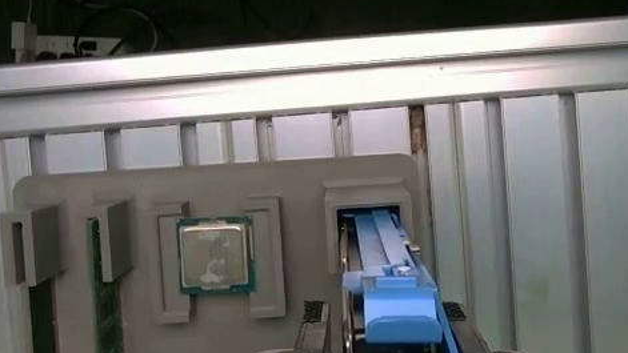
Query: Can the hand, opened 70 millimetres, get around the processor chip at <216, 259>?
A. No
B. Yes
Result: B.
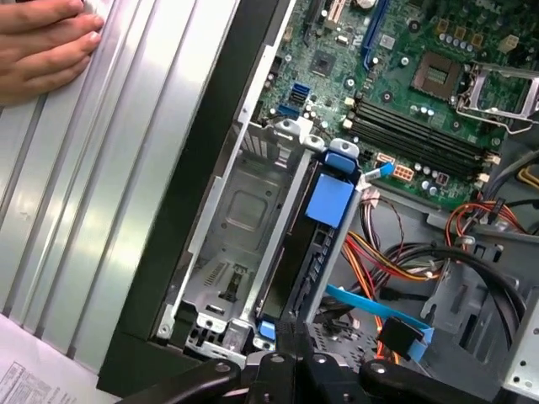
Query: Can the hand, opened 10 millimetres, get around the small chip at <322, 63>?
A. Yes
B. No
Result: B.
